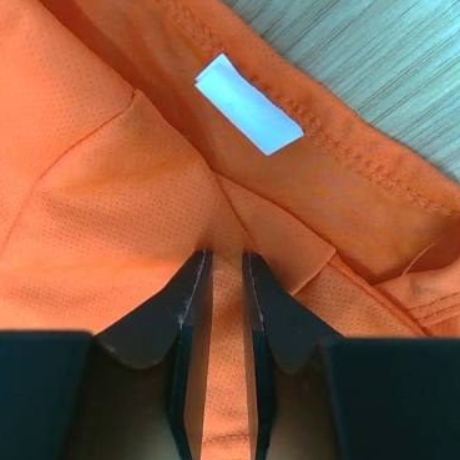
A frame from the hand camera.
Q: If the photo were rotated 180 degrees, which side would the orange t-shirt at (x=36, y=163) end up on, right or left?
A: Right
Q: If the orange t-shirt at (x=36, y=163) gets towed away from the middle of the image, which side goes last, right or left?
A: Right
